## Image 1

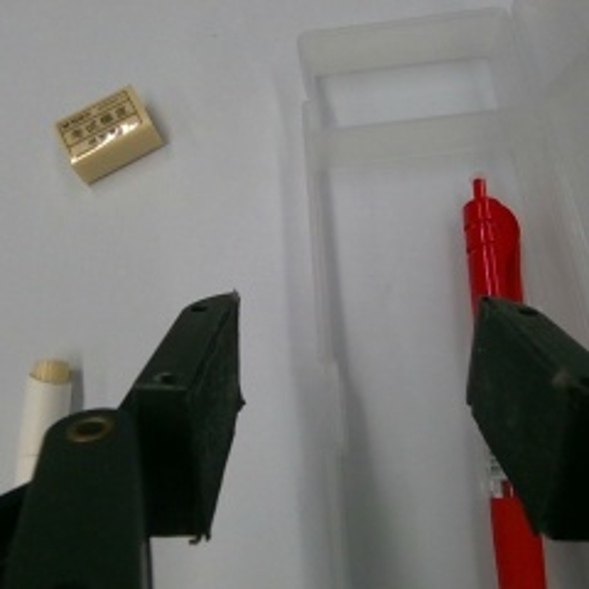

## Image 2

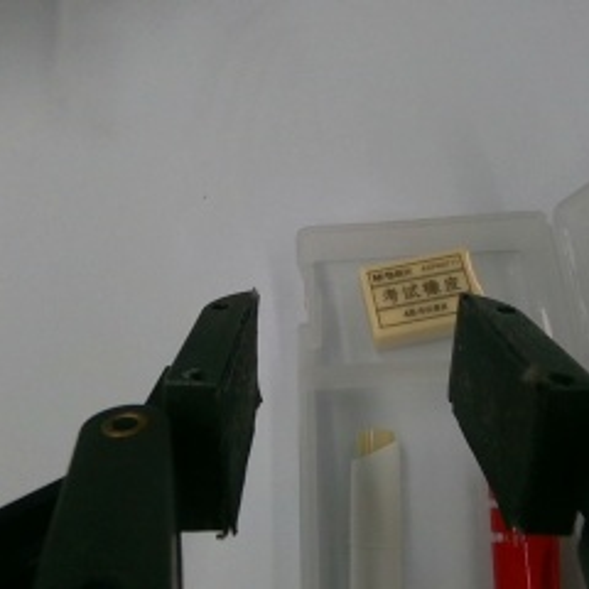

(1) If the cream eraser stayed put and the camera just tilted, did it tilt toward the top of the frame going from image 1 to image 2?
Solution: Yes.
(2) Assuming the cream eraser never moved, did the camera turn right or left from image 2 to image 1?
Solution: Right.
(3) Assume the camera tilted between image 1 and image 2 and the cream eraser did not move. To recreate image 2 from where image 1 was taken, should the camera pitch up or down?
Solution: Up.
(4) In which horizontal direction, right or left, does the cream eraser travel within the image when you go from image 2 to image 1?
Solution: Left.
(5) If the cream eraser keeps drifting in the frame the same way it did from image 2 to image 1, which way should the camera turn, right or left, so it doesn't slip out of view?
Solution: Left.
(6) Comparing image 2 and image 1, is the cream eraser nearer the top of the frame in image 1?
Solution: Yes.
